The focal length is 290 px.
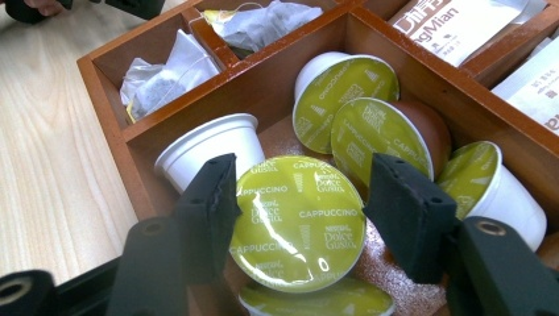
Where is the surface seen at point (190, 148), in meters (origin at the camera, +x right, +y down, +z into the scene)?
(-0.036, -0.004, 0.118)

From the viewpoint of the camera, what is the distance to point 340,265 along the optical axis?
0.08 m

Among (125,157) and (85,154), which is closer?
(125,157)

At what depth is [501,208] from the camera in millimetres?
89

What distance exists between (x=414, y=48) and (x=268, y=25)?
0.231ft

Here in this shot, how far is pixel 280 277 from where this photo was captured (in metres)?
0.08

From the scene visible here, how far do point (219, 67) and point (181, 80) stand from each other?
2.4 cm

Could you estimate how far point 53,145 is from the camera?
19.3 cm

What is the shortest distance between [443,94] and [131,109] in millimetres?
151

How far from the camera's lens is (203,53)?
143 mm

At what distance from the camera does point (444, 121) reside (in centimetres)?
12.2

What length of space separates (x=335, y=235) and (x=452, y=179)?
56 mm

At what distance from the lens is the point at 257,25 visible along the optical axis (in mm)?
142

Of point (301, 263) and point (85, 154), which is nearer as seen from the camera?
point (301, 263)

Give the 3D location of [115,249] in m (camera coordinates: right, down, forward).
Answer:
(-0.088, 0.049, 0.153)

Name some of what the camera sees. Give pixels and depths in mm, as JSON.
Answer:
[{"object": "green-lidded cappuccino capsule", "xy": [297, 223], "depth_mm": 86}]

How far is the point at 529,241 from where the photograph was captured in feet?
0.29

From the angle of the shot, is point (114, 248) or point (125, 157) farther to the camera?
point (114, 248)
